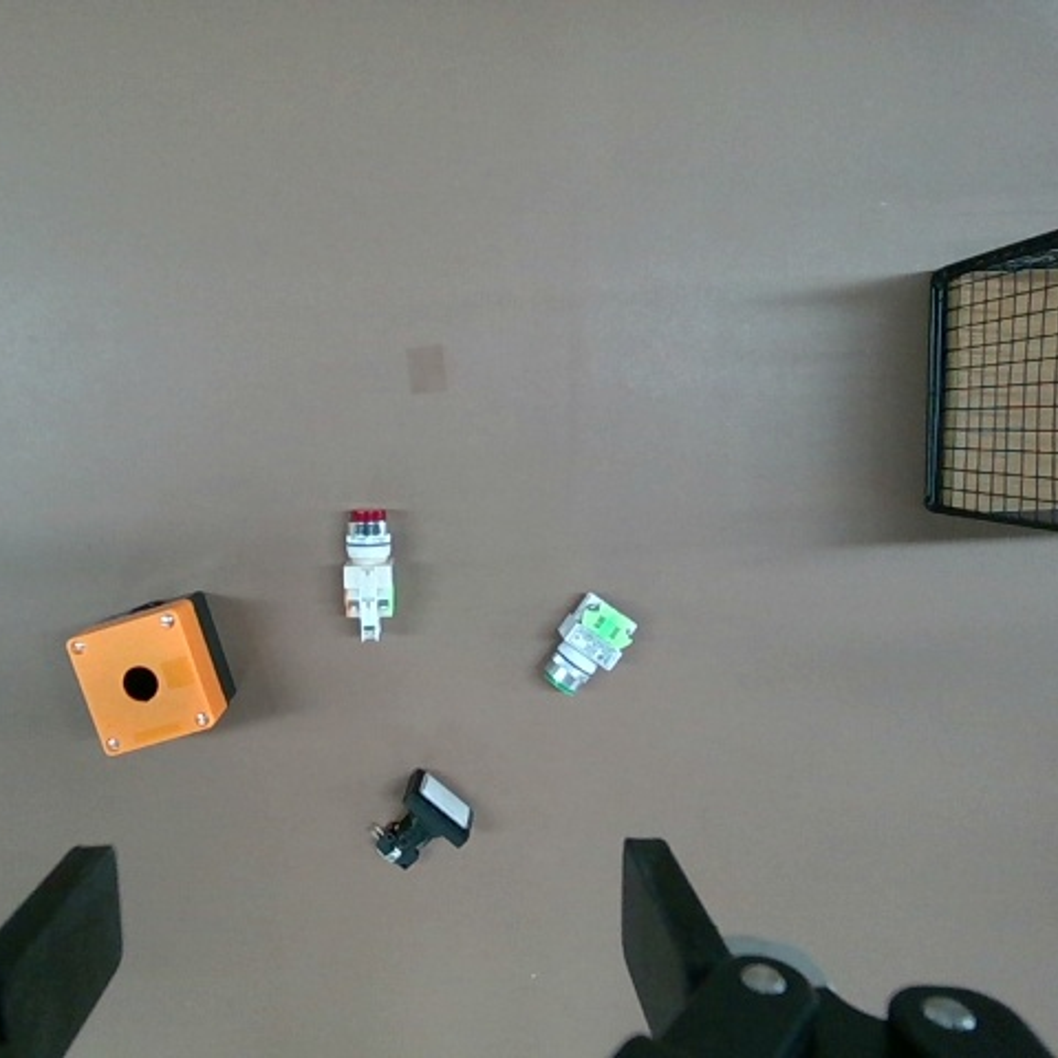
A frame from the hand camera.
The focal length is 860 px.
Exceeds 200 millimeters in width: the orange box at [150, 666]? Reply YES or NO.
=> NO.
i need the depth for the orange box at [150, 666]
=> Approx. 20.3 inches.
